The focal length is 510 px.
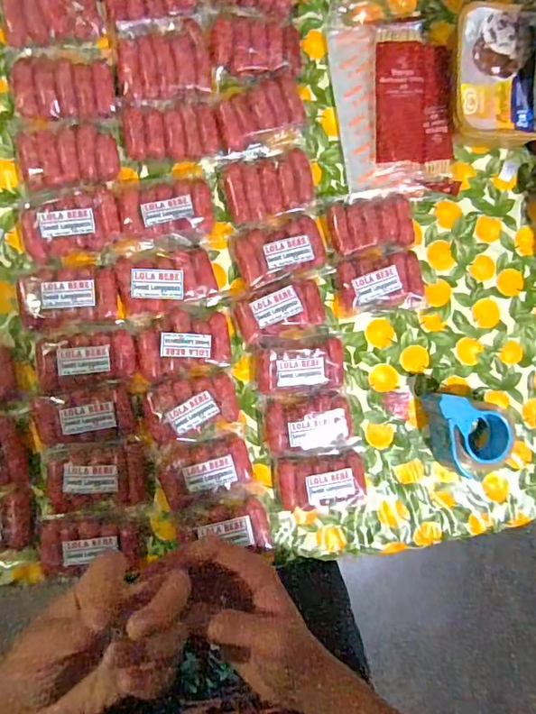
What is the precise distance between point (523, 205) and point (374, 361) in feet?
1.164

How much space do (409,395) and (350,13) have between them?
59.5cm

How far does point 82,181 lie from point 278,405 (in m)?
0.421

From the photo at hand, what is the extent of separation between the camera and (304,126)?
30.20 inches

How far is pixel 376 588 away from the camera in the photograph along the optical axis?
1.483 meters

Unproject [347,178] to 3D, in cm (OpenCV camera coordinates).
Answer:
(12.3, -27.5, 78.4)

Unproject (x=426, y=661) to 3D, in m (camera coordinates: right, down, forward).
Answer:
(0.451, 0.867, 1.445)

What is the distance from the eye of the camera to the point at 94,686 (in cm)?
34.4

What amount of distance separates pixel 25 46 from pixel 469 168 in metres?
0.676

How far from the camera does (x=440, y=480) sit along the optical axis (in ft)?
2.649

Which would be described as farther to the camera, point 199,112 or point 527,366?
point 527,366

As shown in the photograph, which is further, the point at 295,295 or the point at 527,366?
the point at 527,366

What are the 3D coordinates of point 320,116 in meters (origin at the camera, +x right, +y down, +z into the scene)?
(0.081, -0.369, 0.779)

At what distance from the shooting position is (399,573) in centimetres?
149.0

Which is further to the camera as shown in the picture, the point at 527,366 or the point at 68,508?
the point at 527,366

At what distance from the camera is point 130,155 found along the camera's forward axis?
2.389ft

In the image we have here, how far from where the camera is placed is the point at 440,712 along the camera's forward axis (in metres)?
1.394

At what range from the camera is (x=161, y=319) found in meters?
0.728

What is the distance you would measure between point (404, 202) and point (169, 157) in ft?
1.170

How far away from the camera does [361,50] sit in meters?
0.773

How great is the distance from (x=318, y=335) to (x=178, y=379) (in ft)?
0.714
